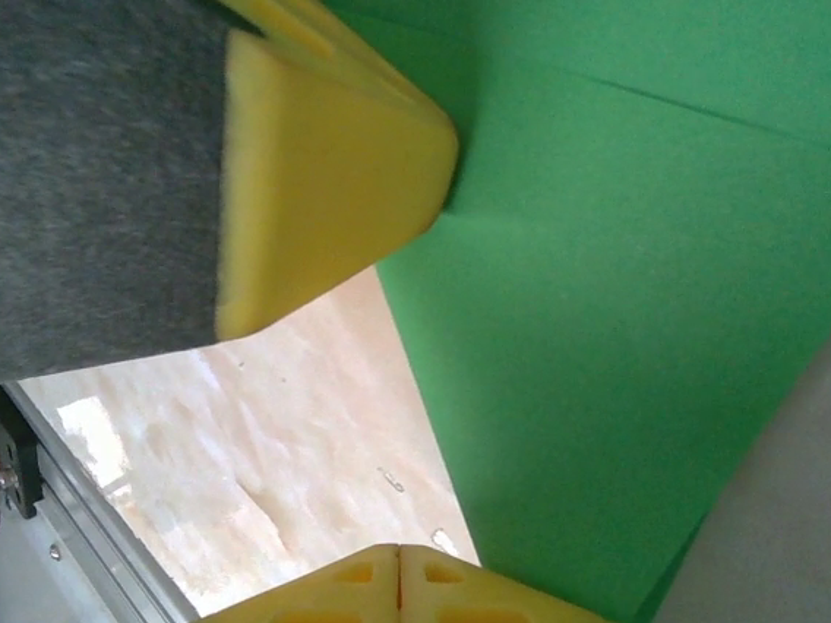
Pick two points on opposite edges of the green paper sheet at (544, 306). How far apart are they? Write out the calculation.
Real size ≈ 7.1 cm
Edge pixels: (467, 519), (623, 90)
Apparent size = √((623 - 467)² + (519 - 90)²) = 456 px
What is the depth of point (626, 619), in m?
0.085
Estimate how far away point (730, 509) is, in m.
0.074
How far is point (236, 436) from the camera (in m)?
0.155
